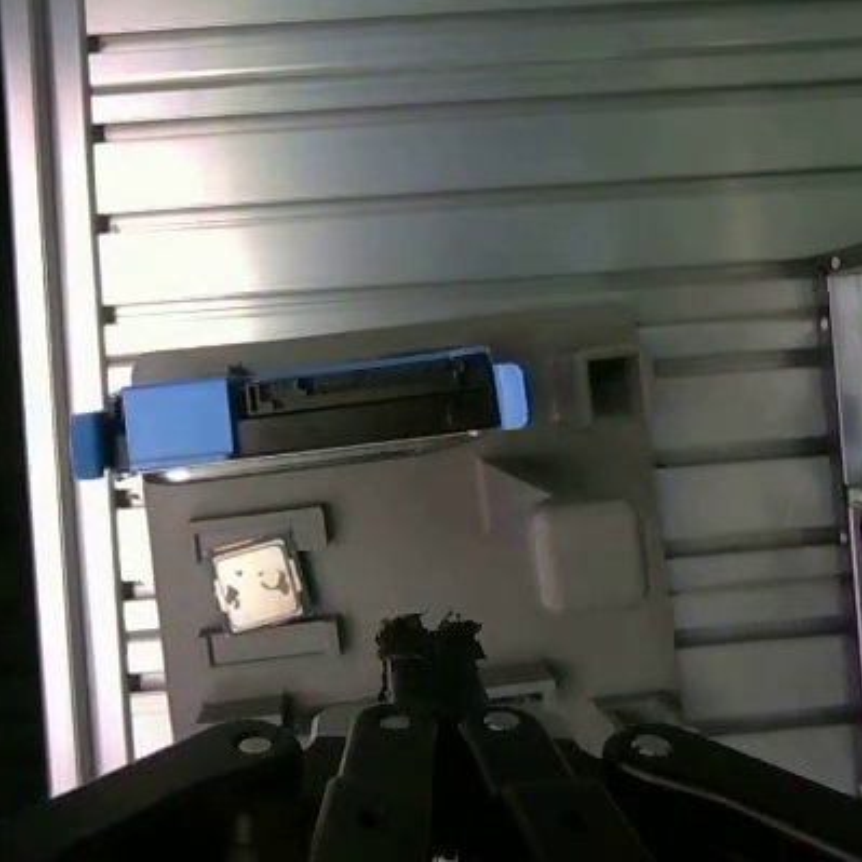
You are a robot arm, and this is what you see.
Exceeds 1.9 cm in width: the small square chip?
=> Yes
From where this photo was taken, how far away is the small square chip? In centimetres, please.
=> 34.6 cm
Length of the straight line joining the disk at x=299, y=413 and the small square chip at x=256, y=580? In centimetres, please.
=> 15.4 cm
